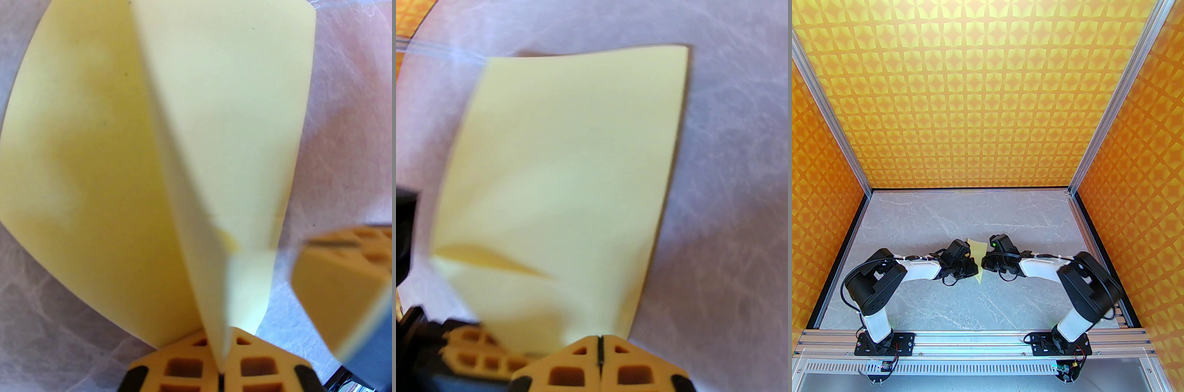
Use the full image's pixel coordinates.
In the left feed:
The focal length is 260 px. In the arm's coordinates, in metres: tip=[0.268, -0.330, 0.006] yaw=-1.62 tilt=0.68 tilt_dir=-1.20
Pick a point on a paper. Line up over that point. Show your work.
Paper: pixel (84, 173)
Spot straight below the gripper: (200, 324)
Gap right in the picture ≈ -0.036 m
Gap up in the picture ≈ 0.059 m
Picture right, in the arm's axes = (cos(yaw), sin(yaw)) = (cos(-1.62), sin(-1.62)) = (-0.049, -0.999)
Picture up, in the arm's axes = (-sin(yaw), cos(yaw)) = (0.999, -0.049)
Move = gap right × picture right + gap up × picture up = -0.036 × (-0.049, -0.999) + 0.059 × (0.999, -0.049) = (0.061, 0.033) m
Goal = tip + move = (0.268, -0.330) + (0.061, 0.033) = (0.329, -0.297) m
Length of the move = √(0.061² + 0.033²) = 0.069 m
Lined up before moving (within 0.02 m)? 0.069 ≥ 0.02, so no
